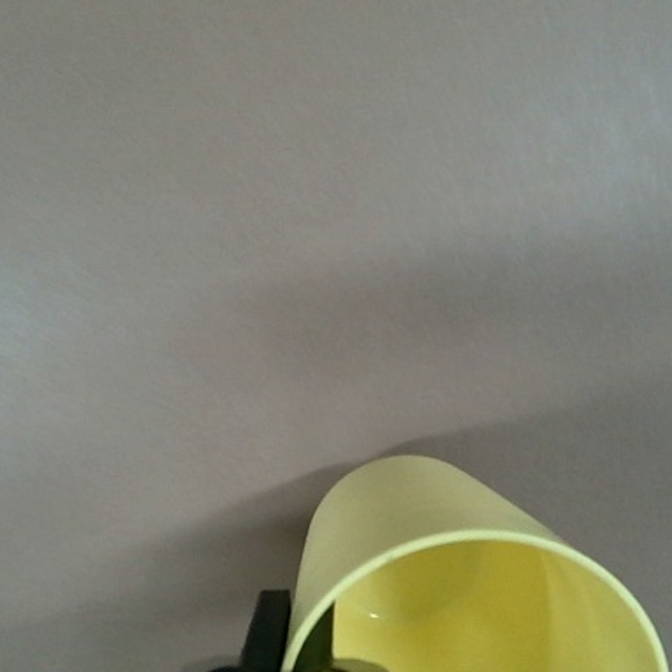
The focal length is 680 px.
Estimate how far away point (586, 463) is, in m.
0.222
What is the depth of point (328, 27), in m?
0.198
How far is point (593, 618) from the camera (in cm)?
15.4
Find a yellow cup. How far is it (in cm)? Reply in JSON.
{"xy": [449, 586], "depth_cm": 20.8}
